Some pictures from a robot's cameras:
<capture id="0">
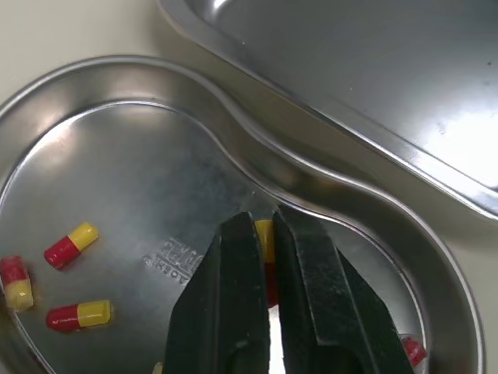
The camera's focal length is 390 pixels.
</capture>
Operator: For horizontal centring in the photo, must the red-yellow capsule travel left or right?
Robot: right
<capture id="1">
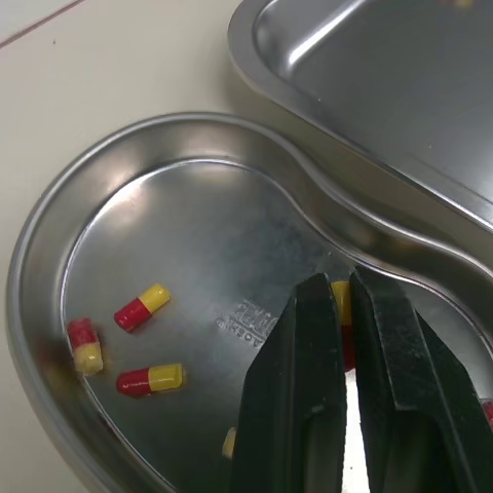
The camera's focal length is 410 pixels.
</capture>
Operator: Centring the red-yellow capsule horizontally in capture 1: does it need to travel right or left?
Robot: right
